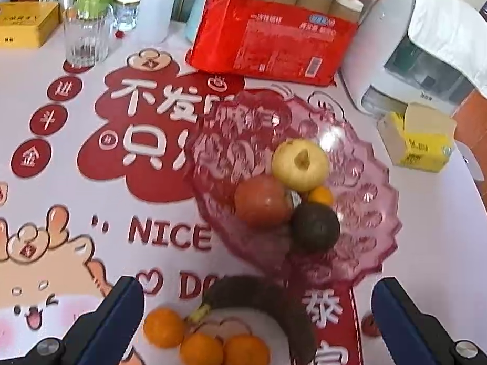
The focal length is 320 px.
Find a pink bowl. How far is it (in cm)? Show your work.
Location: (236, 138)
Edge pixels: (200, 126), (388, 255)
Span in the image = sqrt((388 - 200)^2 + (255 - 126)^2) = 228 px
True span ≈ 26.4 cm
Distance from the camera = focal length * true span / span in the image = 320 * 26.4 / 228 = 37.1 cm
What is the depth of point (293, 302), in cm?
31.7
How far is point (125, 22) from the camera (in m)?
0.51
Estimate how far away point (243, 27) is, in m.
0.45
